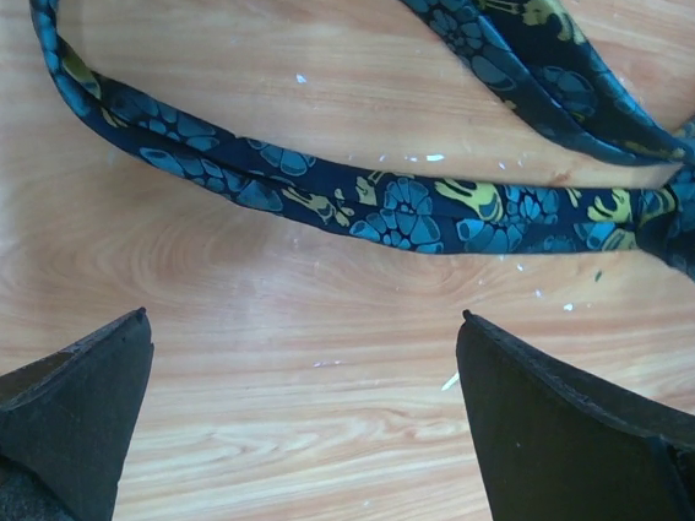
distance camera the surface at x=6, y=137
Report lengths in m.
Roughly 0.161 m
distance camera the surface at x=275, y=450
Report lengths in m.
Roughly 0.235 m
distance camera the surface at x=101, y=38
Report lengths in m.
Roughly 0.166 m
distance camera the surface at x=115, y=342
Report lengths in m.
Roughly 0.117 m
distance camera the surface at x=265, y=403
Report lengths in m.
Roughly 0.227 m
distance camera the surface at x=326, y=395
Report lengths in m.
Roughly 0.240 m
